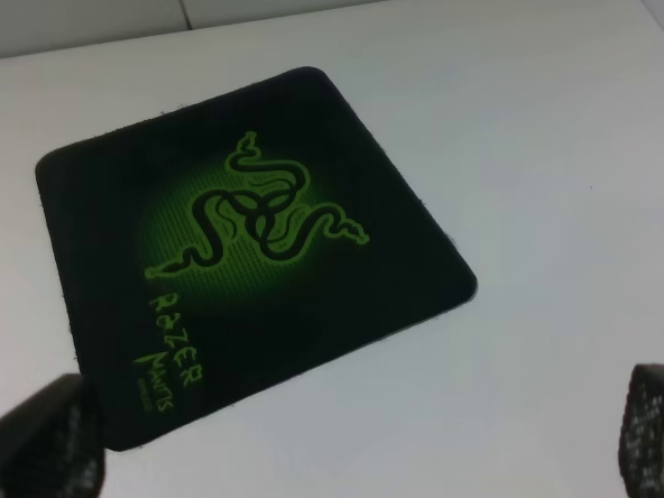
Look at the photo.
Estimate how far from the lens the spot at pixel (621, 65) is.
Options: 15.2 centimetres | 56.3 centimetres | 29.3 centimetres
56.3 centimetres
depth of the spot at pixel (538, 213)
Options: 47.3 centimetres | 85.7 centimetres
47.3 centimetres
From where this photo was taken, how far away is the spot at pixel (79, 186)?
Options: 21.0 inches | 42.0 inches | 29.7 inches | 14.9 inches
21.0 inches
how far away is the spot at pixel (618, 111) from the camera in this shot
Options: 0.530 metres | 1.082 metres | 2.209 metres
0.530 metres
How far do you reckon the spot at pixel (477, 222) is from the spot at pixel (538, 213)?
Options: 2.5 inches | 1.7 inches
1.7 inches
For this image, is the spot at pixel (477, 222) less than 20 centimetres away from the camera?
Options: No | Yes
No
